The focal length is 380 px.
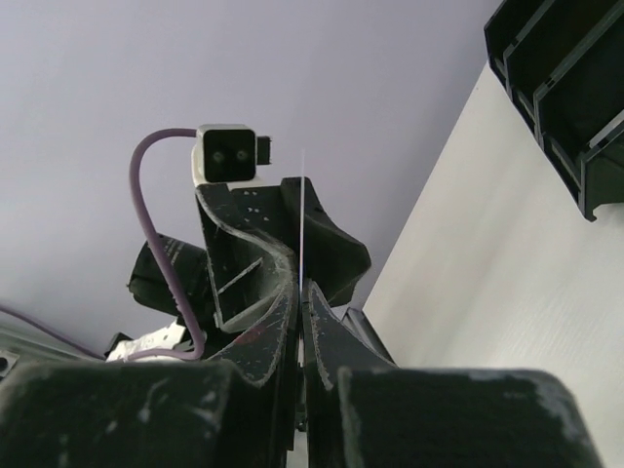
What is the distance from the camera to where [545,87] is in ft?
1.209

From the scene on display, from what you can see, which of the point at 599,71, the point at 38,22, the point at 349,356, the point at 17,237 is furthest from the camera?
the point at 17,237

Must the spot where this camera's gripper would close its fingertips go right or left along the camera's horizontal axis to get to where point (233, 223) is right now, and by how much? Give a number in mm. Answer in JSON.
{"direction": "left", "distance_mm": 42}

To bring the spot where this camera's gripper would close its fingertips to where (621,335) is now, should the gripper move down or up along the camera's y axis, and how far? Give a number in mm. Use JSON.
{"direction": "down", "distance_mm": 56}

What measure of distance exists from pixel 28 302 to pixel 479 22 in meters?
1.016

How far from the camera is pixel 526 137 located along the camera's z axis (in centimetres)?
49.4

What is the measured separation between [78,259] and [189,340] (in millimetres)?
477

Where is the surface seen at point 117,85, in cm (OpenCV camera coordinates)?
(-33.9, -26.5, 65.9)

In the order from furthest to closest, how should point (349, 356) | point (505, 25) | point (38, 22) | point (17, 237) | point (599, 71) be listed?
1. point (17, 237)
2. point (38, 22)
3. point (505, 25)
4. point (599, 71)
5. point (349, 356)

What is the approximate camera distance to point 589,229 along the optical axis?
35.4 cm

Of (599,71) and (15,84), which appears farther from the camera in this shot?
(15,84)

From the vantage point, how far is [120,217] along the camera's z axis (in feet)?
2.340

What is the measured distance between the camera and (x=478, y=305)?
0.454m

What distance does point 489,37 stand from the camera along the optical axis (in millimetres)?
553

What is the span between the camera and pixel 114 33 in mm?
639

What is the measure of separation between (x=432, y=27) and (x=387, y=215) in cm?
36.1

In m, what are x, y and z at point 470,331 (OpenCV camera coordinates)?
(0.187, 0.112, 0.449)

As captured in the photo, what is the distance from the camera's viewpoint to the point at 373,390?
0.107ft

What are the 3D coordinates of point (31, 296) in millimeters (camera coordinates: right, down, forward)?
(-542, 115, 731)

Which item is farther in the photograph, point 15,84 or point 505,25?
point 15,84

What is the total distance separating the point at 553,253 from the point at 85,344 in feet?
2.697

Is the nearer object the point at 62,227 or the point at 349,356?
the point at 349,356

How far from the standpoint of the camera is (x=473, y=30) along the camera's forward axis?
715mm

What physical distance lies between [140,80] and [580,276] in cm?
70.2

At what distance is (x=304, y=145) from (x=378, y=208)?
193mm

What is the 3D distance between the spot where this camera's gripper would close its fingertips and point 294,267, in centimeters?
2.9

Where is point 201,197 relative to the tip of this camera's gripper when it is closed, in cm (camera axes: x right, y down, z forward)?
(-6.8, -4.6, 9.8)
